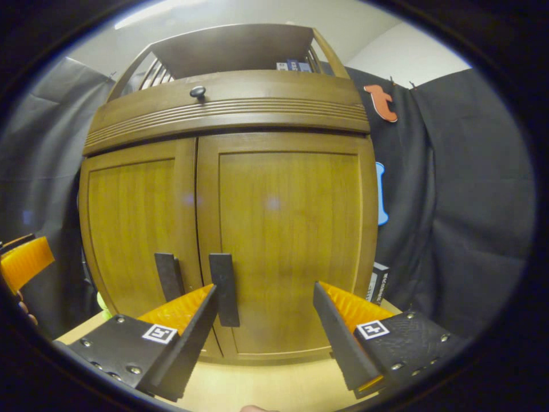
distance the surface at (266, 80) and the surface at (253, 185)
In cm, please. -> I'd say 22.4 cm.
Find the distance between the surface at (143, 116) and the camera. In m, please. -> Maybe 0.243 m.
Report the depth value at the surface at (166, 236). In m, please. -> Somewhere near 0.238 m.
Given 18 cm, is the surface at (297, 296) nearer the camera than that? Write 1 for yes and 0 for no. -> 0
